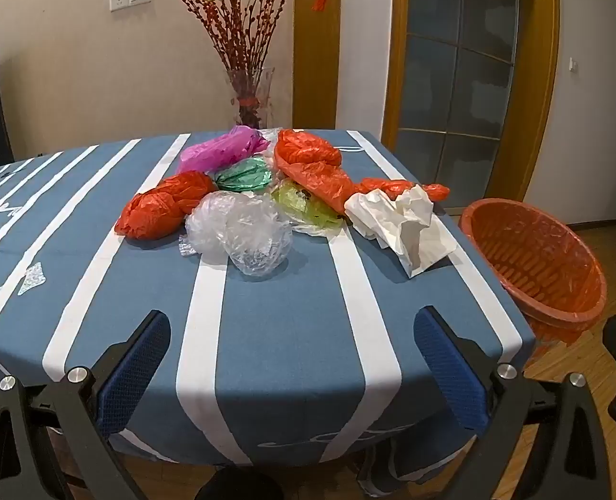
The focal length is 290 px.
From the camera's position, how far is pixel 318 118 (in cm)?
101.9

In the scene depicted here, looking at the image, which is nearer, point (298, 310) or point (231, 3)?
point (298, 310)

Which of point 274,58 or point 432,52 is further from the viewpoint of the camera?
point 432,52

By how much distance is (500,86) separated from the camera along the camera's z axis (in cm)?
126.7

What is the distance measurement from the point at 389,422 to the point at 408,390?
70 mm

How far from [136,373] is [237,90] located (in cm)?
73.3

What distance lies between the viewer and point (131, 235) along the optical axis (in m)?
0.28

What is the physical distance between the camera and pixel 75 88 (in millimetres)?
755

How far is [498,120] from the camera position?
1410mm

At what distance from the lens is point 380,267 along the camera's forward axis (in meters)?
0.29

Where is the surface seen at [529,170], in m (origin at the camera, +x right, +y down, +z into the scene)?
(1.293, -0.424, 1.301)

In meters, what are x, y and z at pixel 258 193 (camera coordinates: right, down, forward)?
(-0.056, -0.064, 0.330)

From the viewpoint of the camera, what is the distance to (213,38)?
1.778ft

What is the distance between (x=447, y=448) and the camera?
1.089 ft

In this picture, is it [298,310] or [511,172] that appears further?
[511,172]

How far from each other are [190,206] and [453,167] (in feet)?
5.58

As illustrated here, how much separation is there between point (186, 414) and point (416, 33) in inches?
62.90

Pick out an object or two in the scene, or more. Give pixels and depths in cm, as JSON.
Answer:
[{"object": "tablecloth", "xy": [275, 322], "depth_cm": 23.0}, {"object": "white paper", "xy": [404, 222], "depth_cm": 25.9}]
